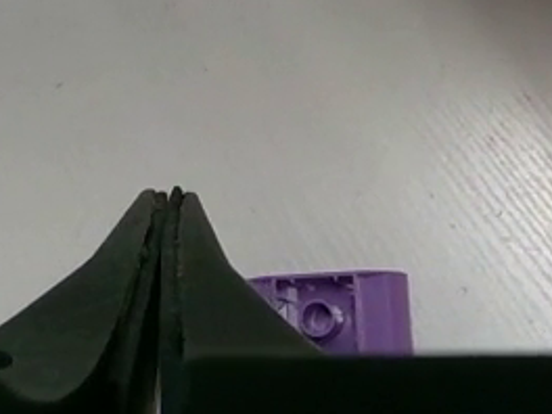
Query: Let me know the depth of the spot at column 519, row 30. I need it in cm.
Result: roughly 32.4 centimeters
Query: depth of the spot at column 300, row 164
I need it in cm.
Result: roughly 33.6 centimeters
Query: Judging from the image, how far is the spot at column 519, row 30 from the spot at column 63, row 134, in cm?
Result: roughly 20.0 centimeters
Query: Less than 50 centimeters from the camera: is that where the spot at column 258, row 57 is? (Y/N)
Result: Y
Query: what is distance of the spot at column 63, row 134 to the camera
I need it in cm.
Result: roughly 36.6 centimeters
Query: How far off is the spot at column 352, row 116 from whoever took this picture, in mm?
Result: roughly 335 millimeters
